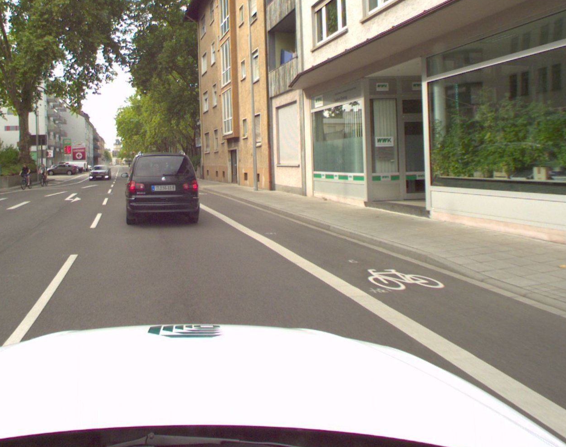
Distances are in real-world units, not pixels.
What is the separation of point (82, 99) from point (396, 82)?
46404mm

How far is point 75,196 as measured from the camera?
712 inches

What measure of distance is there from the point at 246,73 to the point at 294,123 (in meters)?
6.20

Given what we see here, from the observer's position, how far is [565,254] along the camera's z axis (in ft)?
23.1

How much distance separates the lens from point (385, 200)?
12.5 m

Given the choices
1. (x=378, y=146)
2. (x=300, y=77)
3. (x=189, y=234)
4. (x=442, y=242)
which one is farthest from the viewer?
(x=300, y=77)

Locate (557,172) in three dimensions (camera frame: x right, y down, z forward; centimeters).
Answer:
(396, -84, 774)

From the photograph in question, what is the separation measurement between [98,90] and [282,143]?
1385 inches

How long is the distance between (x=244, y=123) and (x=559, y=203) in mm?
16665

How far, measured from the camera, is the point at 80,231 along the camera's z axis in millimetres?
8970

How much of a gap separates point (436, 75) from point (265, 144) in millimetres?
10708

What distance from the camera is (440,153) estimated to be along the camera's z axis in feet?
32.9

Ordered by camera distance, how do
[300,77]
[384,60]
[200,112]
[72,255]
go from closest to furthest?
[72,255], [384,60], [300,77], [200,112]

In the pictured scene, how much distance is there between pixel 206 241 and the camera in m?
8.01

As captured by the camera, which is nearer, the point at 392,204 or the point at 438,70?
the point at 438,70

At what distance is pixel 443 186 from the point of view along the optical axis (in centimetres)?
983

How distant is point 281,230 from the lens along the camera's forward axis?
967 cm

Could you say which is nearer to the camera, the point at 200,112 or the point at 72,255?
the point at 72,255

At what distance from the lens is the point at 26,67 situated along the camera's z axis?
2862 centimetres

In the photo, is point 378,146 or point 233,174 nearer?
point 378,146

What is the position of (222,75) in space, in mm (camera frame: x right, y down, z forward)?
(-3573, -8489, 24819)

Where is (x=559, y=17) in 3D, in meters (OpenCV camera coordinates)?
(4.45, -3.43, 8.20)

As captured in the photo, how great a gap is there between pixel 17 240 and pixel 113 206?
6386mm
